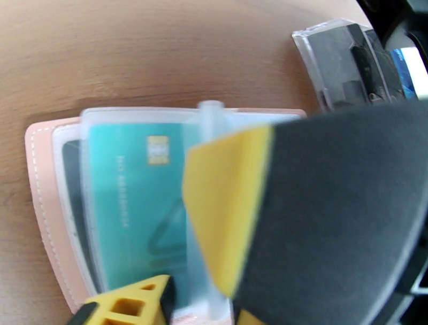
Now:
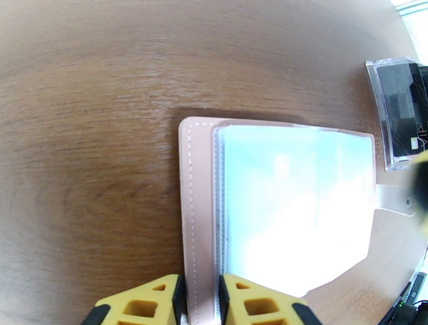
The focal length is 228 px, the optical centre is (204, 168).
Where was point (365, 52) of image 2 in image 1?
[292, 23]
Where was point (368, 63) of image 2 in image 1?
[295, 34]
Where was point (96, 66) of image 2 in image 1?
out of view
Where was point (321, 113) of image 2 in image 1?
[214, 93]
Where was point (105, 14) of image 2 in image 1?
out of view
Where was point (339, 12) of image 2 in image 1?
out of view
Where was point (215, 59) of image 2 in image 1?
[74, 60]
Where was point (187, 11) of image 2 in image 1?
[56, 21]
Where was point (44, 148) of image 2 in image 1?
out of view
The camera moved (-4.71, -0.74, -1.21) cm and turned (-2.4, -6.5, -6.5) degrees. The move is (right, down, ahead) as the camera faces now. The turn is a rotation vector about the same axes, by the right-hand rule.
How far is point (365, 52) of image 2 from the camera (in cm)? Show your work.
Match in image 1: (292, 23)
Lens distortion: too large to triangulate
Depth ≈ 14.1 cm
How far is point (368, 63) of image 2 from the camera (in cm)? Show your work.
Match in image 1: (295, 34)
Lens distortion: too large to triangulate
Depth ≈ 14.1 cm
